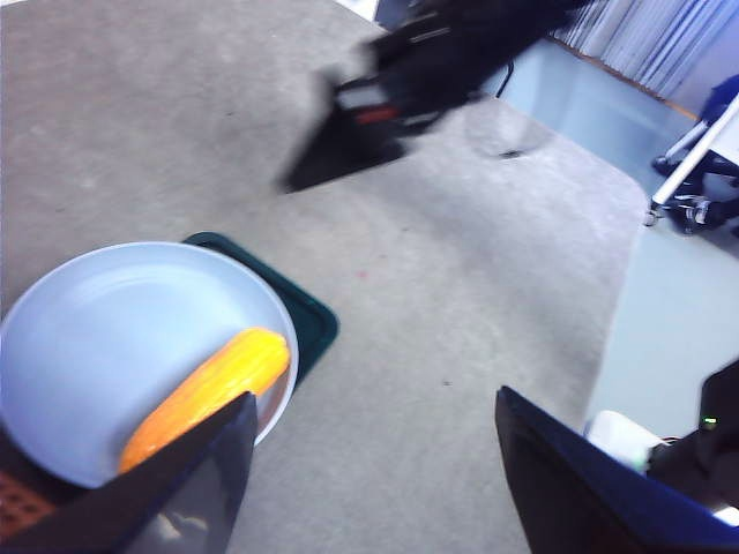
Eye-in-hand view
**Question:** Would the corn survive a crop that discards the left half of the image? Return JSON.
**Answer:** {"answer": "no"}

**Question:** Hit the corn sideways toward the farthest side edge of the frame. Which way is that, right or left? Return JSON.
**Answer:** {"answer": "right"}

